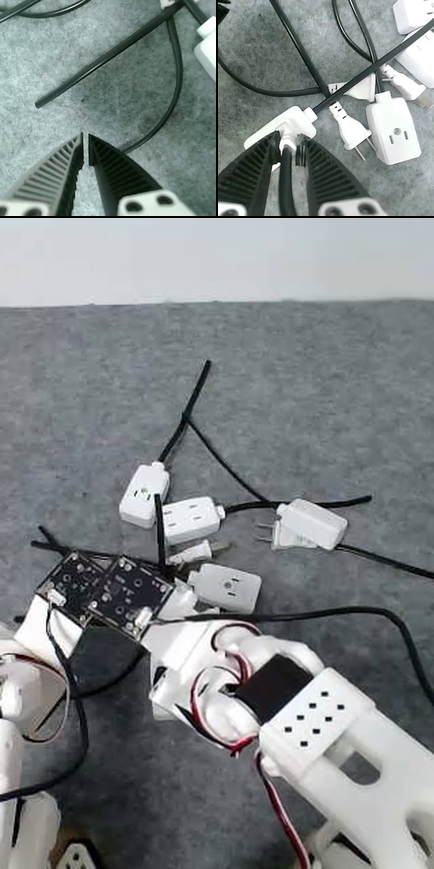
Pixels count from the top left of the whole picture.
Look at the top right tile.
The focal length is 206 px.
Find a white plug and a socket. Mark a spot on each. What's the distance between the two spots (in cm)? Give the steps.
White plug: pixel (287, 139), depth ≈ 12.1 cm
Socket: pixel (392, 126), depth ≈ 16.5 cm
Gap across the image ≈ 8.1 cm
Depth gap = 16.5 − 12.1 = 4.4 cm
Straight-line distance = √(gap across the image² + depth gap²) = √(8.1² + 4.4²) = 9.2 cm
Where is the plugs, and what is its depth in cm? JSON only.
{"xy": [351, 129], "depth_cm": 16.9}
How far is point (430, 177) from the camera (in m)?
0.19
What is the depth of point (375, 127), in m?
0.17
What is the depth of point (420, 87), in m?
0.17
